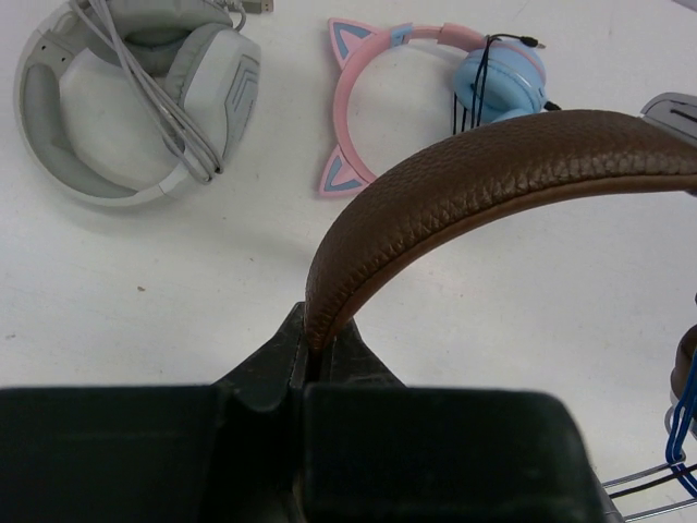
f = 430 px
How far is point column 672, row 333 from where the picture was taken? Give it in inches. 19.1 in.
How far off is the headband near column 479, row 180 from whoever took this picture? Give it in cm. The depth is 8.3 cm.
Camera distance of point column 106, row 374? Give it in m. Looks like 0.394 m.
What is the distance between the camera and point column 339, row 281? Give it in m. Approximately 0.097 m.
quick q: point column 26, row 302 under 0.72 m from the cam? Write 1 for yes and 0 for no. 1
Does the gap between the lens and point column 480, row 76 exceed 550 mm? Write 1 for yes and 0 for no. 0
